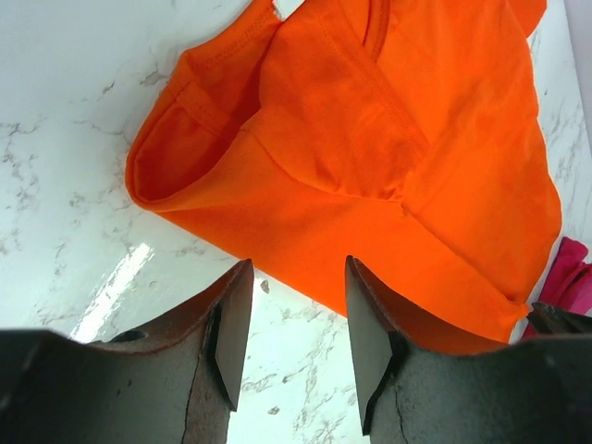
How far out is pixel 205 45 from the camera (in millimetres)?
188

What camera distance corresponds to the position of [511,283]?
1.676 ft

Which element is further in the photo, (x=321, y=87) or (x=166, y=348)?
(x=321, y=87)

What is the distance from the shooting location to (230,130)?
0.663ft

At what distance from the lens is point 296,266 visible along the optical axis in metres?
0.252

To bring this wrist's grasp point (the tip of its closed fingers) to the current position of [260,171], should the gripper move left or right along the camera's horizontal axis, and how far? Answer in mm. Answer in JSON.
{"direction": "left", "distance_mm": 20}

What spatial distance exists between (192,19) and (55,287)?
14.9cm

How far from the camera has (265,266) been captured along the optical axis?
23.6 centimetres

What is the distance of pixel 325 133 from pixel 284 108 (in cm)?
3.8

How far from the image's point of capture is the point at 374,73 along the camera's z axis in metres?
0.261

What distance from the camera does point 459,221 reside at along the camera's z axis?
0.380 m

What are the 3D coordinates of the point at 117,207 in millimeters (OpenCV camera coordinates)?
(-92, -8, 180)

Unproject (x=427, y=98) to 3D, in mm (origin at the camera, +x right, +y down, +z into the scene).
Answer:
(108, -106, 307)

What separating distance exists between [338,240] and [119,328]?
0.154 m

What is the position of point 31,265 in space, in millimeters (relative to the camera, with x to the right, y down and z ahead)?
(-122, 19, 163)

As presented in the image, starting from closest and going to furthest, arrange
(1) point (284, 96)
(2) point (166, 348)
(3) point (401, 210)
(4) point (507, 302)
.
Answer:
1. (2) point (166, 348)
2. (1) point (284, 96)
3. (3) point (401, 210)
4. (4) point (507, 302)

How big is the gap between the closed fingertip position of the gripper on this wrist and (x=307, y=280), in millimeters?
115

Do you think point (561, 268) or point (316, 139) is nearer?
point (316, 139)

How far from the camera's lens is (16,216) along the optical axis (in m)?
0.156

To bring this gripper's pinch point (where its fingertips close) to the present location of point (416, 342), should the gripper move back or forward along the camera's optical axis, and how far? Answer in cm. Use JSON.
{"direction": "back", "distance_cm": 8.0}

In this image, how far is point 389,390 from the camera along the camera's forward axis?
0.076 metres

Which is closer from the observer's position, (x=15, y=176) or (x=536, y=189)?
(x=15, y=176)

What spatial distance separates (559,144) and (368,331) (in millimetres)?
584

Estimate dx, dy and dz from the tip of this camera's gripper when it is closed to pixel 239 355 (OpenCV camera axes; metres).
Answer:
(-0.019, 0.024, -0.032)

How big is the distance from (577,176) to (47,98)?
0.742 meters

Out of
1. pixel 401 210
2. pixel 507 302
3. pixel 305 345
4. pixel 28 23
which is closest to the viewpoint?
pixel 28 23

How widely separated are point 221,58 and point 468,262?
34.5 cm
